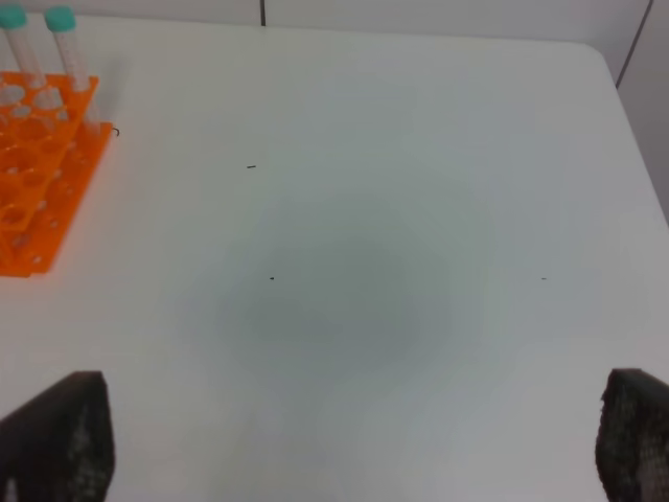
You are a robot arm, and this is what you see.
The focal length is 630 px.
Looking at this photo, is the point at (x=267, y=177) or the point at (x=153, y=86) farther from where the picture was taken? Tell me briefly.
=> That would be the point at (x=153, y=86).
Looking at this photo, is the point at (x=94, y=431) or the point at (x=539, y=255) farther from where the picture was taken? Tell me briefly.
=> That would be the point at (x=539, y=255).
Looking at this photo, is the point at (x=566, y=286) or the point at (x=51, y=475) farther from where the picture was taken? Tell me briefly.
=> That would be the point at (x=566, y=286).
I want to know how far the point at (x=300, y=269) is from the camera. Tell me briefly.
=> 0.479 metres or so.
